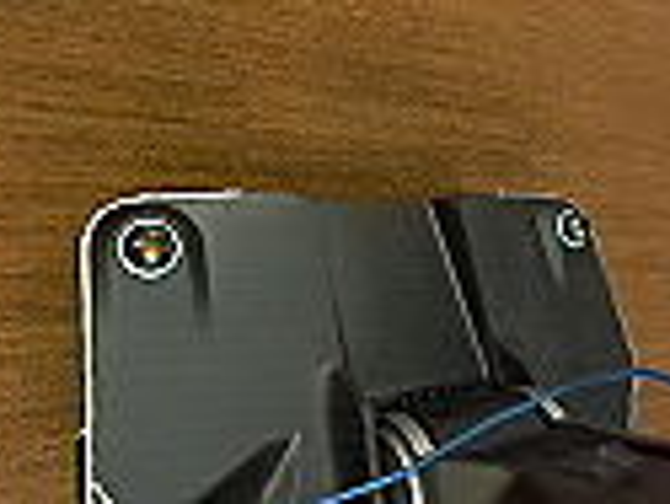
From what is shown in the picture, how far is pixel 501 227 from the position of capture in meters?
0.63

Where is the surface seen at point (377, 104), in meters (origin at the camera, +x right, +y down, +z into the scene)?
(0.075, -0.256, 0.840)

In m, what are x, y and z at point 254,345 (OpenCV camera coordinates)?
(-0.077, 0.091, 0.477)

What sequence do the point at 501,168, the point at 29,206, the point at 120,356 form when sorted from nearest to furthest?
the point at 120,356 → the point at 29,206 → the point at 501,168

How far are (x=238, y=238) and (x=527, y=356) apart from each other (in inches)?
14.43

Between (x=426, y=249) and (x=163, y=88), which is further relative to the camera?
(x=163, y=88)

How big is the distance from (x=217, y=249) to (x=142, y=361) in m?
0.12

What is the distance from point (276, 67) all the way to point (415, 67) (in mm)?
264

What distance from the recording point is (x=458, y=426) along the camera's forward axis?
423mm

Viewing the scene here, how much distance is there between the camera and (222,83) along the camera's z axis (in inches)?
33.30

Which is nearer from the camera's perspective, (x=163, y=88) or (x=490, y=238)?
(x=490, y=238)

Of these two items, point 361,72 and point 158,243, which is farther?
point 361,72

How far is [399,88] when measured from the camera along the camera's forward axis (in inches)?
35.47

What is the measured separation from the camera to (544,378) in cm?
57.4

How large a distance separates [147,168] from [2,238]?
0.23 meters

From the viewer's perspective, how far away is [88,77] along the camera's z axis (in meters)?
0.78

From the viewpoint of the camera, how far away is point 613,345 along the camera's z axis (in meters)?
0.64

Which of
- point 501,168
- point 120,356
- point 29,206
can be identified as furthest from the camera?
point 501,168

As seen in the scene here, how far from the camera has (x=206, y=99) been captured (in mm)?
830

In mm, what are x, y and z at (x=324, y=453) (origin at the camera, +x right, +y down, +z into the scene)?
(-9, 189, 458)

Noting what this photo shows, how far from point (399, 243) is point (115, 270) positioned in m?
0.33

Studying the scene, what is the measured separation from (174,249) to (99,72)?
47.1cm

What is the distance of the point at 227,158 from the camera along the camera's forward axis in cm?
73.6
